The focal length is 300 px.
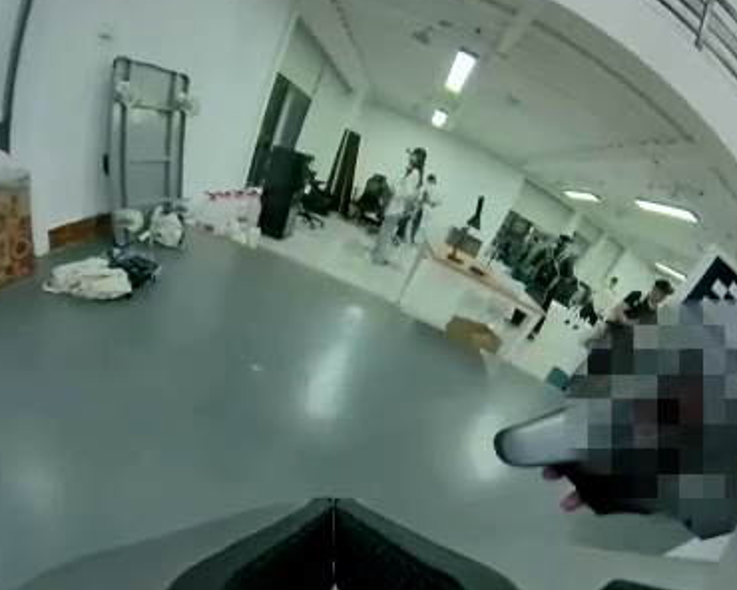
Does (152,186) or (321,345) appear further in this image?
(152,186)

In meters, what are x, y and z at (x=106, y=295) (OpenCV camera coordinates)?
(-1.098, -0.042, 1.015)

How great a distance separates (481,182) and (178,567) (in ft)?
23.793

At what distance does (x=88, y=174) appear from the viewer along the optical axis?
49.46 inches

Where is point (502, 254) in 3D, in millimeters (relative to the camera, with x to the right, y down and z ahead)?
(3087, -994, 6892)

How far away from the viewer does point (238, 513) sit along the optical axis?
564 mm

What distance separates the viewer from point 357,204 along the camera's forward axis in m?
6.310

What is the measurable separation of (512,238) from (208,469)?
24.354 feet

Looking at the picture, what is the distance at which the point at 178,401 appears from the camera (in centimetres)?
77.9

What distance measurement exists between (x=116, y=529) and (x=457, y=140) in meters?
7.292

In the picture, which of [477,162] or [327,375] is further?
[477,162]

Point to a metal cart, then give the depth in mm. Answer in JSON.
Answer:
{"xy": [146, 142], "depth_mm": 1507}

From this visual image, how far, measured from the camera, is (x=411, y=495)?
2.676ft

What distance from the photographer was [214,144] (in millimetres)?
2304

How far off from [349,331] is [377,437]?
0.712 metres

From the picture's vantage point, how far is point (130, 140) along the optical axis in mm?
1380

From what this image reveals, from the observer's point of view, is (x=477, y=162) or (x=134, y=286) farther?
(x=477, y=162)

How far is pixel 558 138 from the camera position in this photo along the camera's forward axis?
13.208ft
